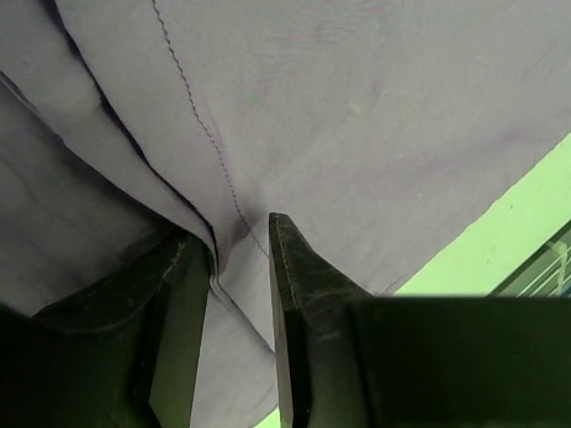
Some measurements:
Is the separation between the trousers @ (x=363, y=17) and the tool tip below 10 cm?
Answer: yes
